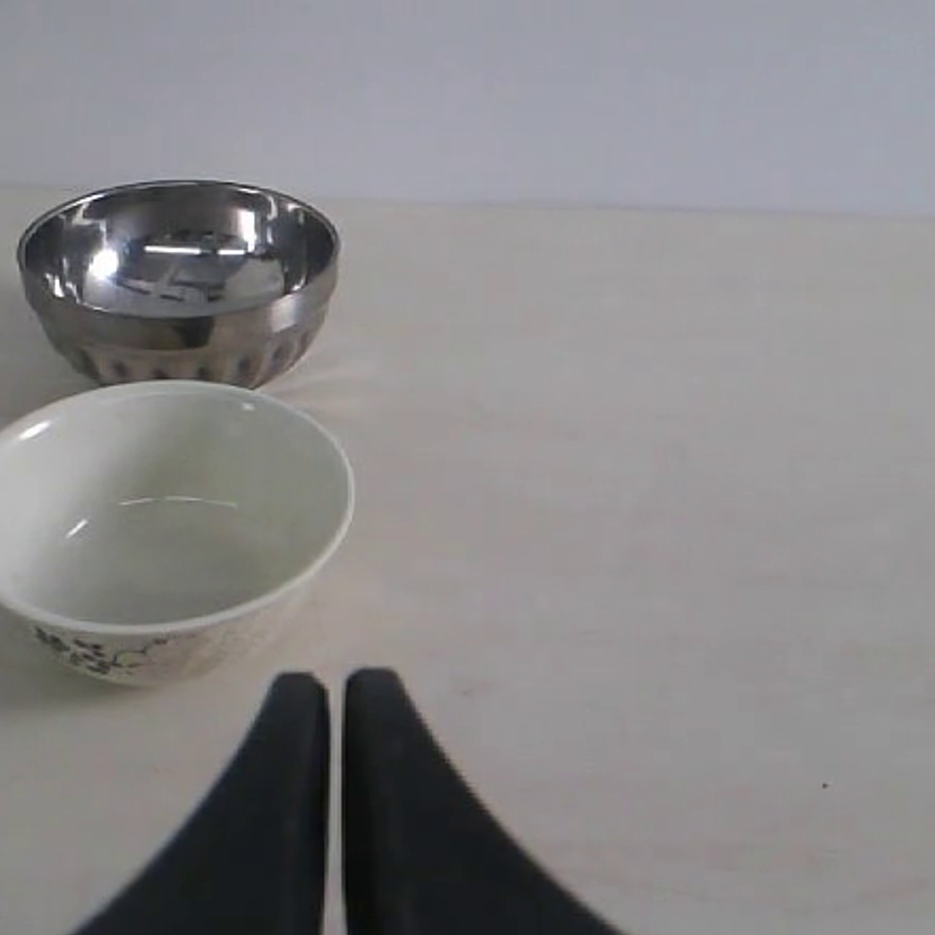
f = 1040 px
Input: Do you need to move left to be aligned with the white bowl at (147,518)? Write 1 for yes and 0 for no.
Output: 1
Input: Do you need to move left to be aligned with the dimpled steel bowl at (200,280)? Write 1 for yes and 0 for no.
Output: 1
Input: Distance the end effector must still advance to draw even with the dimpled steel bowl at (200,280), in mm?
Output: 389
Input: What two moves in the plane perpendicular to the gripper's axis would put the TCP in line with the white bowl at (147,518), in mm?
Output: 71 left and 84 down
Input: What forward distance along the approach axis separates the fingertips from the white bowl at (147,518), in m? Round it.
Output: 0.26
